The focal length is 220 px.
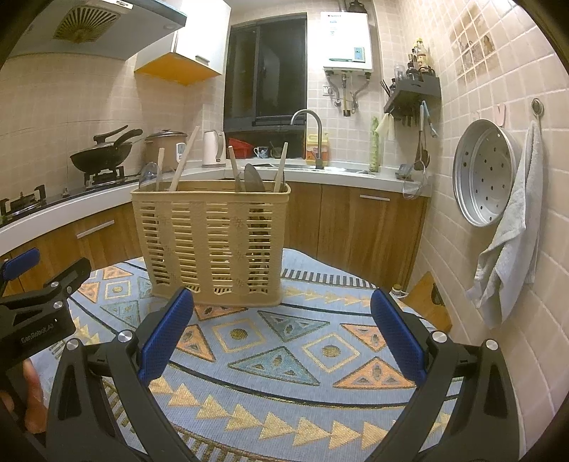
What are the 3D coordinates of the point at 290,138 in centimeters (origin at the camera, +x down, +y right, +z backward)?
(-70.4, 5.2, -155.7)

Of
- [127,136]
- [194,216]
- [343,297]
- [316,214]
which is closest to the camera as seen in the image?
[194,216]

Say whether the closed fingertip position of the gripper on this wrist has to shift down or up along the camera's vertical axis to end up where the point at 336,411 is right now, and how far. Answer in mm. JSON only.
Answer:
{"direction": "down", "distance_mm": 117}

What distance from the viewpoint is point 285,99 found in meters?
1.48

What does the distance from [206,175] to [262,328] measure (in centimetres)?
88.7

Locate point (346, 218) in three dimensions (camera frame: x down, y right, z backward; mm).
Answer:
(-61, 299, -1009)

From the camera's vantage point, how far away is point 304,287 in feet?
1.03

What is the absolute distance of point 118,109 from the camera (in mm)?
843

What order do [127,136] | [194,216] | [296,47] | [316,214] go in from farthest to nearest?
[296,47] > [316,214] > [127,136] > [194,216]

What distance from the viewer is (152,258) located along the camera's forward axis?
0.793ft

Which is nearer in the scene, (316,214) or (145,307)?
(145,307)

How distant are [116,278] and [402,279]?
118.1cm

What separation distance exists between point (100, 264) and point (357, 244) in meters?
1.07

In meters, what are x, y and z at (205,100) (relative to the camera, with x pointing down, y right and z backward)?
(-0.982, -0.583, -1.356)

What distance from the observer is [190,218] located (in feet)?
0.72

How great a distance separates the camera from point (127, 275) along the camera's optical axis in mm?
290

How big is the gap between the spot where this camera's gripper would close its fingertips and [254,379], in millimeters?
111

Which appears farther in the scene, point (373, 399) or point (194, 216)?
point (194, 216)

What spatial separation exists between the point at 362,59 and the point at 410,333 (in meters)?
1.60

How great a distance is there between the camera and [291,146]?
157.4cm

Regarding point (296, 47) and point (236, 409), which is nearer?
point (236, 409)

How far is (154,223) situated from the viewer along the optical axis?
0.724 feet

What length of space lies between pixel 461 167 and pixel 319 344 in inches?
23.74

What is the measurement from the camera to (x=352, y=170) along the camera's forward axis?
4.472 feet

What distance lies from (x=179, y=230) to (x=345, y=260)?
3.188 ft

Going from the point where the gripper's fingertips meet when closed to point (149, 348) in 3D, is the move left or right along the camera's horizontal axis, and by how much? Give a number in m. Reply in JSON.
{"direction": "left", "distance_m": 0.049}

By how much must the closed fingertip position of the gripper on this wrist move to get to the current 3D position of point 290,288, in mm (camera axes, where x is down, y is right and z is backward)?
(46, 9, -180)
